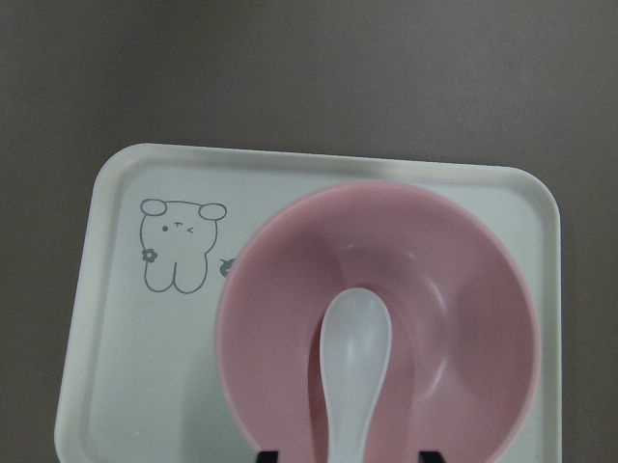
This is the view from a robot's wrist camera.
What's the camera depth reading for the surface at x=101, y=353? 28.8 centimetres
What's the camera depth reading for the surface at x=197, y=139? 31.3 centimetres
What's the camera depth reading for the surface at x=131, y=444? 27.7 centimetres
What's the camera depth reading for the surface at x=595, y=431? 27.4 centimetres
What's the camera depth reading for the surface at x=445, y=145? 30.7 centimetres
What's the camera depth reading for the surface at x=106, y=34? 33.1 centimetres
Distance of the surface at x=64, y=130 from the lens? 31.8 centimetres
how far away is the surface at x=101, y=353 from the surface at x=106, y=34 23.0 centimetres
